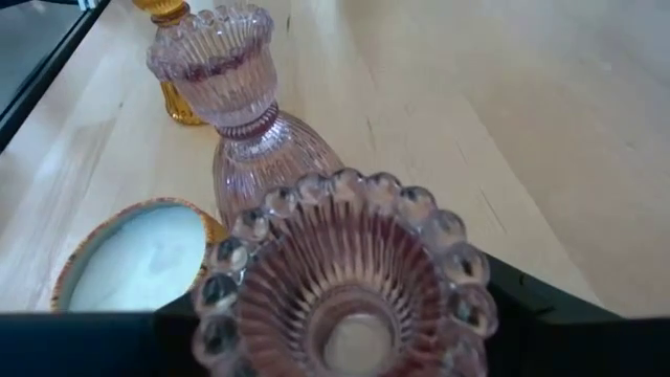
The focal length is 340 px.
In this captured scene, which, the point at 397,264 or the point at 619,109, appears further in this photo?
the point at 619,109

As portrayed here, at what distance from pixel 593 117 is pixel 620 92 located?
24 millimetres

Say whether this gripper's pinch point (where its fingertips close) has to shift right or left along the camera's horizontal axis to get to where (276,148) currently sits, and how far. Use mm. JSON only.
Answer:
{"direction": "left", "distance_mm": 32}

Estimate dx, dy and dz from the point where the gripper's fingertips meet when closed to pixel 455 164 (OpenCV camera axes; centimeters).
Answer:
(4.7, -3.0, 5.4)

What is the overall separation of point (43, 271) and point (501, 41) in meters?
0.288

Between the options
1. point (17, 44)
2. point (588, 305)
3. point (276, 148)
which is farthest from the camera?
point (17, 44)

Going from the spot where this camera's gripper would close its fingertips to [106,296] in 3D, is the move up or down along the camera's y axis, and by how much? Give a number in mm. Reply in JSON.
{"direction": "down", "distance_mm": 18}

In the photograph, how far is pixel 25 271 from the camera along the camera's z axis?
169 millimetres

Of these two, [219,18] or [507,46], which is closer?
[219,18]

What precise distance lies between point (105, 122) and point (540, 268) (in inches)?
10.86

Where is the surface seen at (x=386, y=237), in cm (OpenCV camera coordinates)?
(1.1, 1.1, 7.5)

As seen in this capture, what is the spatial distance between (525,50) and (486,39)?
2.6 cm

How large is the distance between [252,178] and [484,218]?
96mm

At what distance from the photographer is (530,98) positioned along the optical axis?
0.180m

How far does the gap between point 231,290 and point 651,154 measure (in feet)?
0.592

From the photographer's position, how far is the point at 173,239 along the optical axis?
4.88 inches

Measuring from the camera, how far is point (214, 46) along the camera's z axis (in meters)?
0.092

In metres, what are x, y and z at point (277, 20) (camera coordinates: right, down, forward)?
(-0.048, -0.142, 0.288)

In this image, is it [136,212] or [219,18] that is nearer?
[219,18]

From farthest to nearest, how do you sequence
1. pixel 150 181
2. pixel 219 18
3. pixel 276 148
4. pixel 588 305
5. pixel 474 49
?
pixel 474 49 > pixel 150 181 > pixel 276 148 > pixel 219 18 > pixel 588 305

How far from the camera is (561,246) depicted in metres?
0.130

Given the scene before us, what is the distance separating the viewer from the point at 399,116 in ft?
0.622

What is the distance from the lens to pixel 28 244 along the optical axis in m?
0.181

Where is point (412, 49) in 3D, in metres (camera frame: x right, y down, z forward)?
(0.052, -0.092, 0.226)

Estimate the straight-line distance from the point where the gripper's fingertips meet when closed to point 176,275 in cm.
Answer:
6.5

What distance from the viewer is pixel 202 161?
7.73 inches

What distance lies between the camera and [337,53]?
24.0 centimetres
